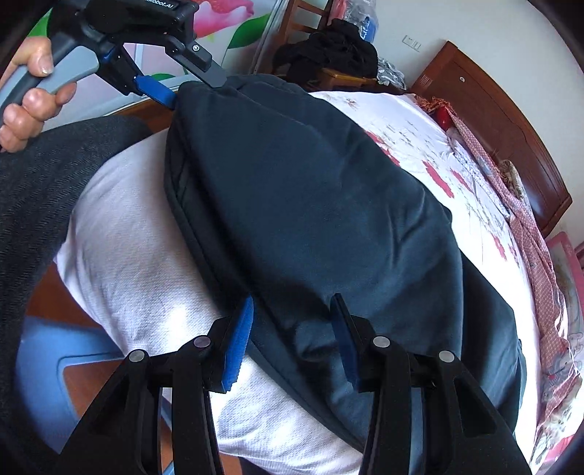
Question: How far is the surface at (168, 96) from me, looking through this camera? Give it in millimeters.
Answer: Around 165 mm.

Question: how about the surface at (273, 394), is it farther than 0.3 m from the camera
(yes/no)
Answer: No.

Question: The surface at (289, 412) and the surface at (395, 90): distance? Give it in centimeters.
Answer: Best guess: 176.3 cm.

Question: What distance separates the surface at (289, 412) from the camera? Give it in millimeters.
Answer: Roughly 123 mm.

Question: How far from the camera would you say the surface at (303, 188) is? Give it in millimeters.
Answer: The camera is 162 mm from the surface at (303, 188).

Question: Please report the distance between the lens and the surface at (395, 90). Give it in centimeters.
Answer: Somewhere near 119.1 cm.

